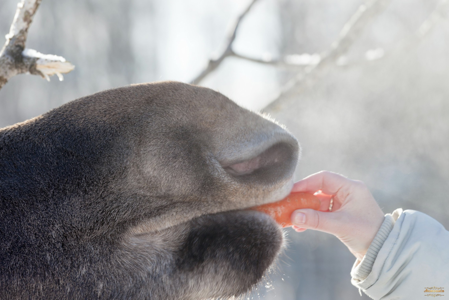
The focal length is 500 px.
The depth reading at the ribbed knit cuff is 54.4 cm.
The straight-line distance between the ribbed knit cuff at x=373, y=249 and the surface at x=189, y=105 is 26.1 cm.
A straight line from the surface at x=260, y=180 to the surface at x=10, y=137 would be 22.1 cm long.
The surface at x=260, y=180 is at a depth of 43.1 cm.
